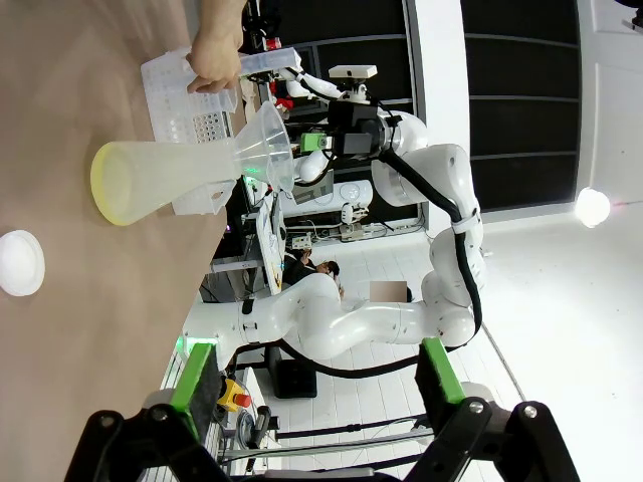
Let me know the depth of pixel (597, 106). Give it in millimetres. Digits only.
4074
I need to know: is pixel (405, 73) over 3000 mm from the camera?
yes
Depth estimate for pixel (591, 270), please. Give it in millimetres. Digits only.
3810
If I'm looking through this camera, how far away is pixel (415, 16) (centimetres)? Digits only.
363.8
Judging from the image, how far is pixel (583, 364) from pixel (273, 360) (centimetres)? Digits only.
292.9
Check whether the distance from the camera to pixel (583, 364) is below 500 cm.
yes
